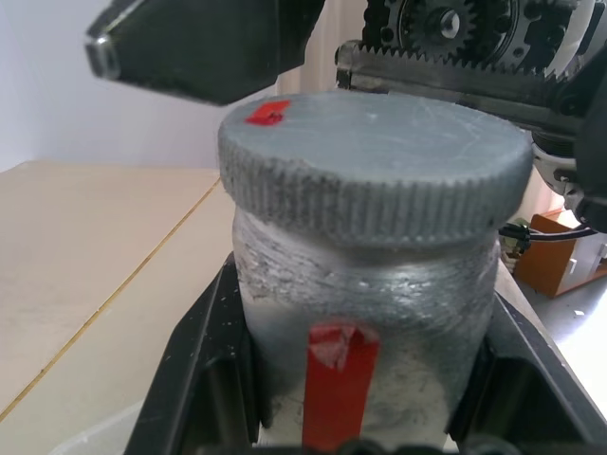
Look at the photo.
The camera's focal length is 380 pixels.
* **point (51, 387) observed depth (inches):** 9.7
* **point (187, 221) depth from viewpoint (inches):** 18.1
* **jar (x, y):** (365, 327)
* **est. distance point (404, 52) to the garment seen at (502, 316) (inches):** No garment in view
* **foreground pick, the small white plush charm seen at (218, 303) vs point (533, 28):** Not in the image
